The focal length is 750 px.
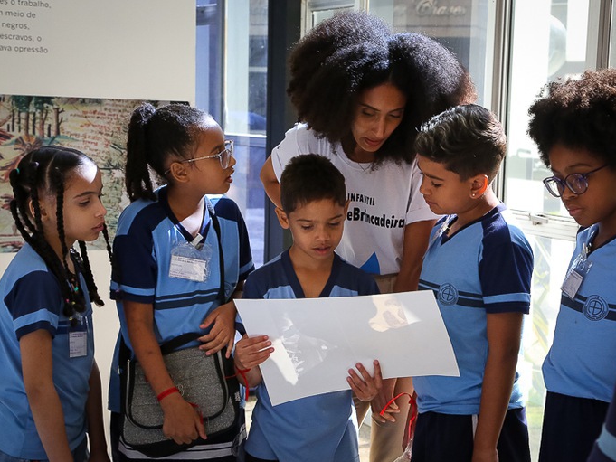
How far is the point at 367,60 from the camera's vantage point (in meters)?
2.06

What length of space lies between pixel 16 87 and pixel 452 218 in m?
2.09

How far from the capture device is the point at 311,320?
1766 millimetres

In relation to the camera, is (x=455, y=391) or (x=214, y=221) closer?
(x=455, y=391)

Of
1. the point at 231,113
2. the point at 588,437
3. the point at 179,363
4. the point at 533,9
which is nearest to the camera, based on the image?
the point at 588,437

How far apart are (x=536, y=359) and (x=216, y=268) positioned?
5.95 ft

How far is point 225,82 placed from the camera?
16.8ft

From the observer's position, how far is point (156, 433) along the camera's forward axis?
78.7 inches

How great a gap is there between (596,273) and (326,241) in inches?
26.0

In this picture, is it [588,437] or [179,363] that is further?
[179,363]

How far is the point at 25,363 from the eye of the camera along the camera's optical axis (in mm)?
1830

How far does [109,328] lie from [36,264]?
164 cm

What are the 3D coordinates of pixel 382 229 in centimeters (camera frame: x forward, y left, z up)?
(214, -21, 1)

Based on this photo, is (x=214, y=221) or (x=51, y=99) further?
(x=51, y=99)

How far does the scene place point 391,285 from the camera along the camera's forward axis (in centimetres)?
220

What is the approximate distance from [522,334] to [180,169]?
1.01 metres

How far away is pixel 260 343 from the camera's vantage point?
183 cm

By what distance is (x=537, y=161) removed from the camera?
3.18 meters

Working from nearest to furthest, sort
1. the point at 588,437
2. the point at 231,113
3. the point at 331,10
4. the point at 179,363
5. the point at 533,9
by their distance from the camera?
the point at 588,437 < the point at 179,363 < the point at 533,9 < the point at 331,10 < the point at 231,113

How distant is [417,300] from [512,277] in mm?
231

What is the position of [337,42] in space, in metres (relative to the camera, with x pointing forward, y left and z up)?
(2.19, -0.09, 0.55)

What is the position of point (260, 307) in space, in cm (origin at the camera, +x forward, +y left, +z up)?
(178, 11, -18)

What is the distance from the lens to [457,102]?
2137 millimetres
